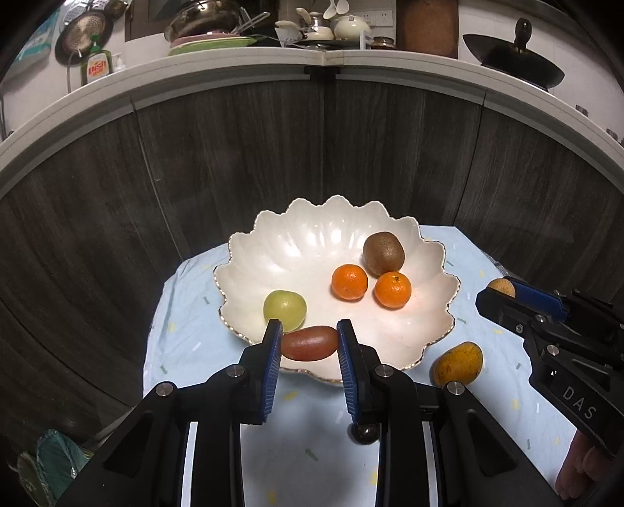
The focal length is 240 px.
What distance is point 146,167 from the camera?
1.004 feet

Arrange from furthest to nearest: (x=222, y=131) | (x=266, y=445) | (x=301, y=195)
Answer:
(x=301, y=195), (x=222, y=131), (x=266, y=445)

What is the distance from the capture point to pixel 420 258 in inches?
12.17

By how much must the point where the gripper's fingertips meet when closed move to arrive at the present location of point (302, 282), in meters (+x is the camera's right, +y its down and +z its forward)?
(-0.009, -0.010, 0.199)

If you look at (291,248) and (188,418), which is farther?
(291,248)

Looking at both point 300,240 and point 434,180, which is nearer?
point 300,240

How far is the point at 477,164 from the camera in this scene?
34.9 cm

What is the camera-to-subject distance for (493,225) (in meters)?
0.39

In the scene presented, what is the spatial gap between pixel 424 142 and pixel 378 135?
4.37 inches

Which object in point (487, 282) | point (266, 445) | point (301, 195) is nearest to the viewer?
point (266, 445)

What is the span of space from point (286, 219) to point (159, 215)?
0.24m

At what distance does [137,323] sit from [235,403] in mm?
503

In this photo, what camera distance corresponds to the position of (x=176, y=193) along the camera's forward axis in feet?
1.23

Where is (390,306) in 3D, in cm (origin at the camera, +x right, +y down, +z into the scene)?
(10.0, 5.1, 28.2)

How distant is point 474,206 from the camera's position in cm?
40.1

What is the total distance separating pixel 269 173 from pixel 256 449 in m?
0.52

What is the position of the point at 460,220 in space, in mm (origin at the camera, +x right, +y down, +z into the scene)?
(330, -99, 442)

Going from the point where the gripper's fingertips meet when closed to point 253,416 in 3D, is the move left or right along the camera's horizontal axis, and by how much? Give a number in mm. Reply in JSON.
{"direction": "left", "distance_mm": 18}

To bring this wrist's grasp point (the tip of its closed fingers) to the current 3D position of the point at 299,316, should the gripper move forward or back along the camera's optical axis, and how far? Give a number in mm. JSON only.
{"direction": "forward", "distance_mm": 123}

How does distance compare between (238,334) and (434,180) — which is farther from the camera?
(434,180)

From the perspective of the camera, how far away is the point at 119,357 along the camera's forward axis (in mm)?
398

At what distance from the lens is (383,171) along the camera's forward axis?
520 millimetres

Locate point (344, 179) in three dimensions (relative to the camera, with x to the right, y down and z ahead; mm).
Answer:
(97, -234, 617)

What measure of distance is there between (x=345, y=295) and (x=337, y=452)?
18.3 centimetres

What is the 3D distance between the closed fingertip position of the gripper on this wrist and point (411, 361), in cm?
11.2

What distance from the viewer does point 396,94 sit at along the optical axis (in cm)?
38.2

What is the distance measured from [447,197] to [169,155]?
55.1 centimetres
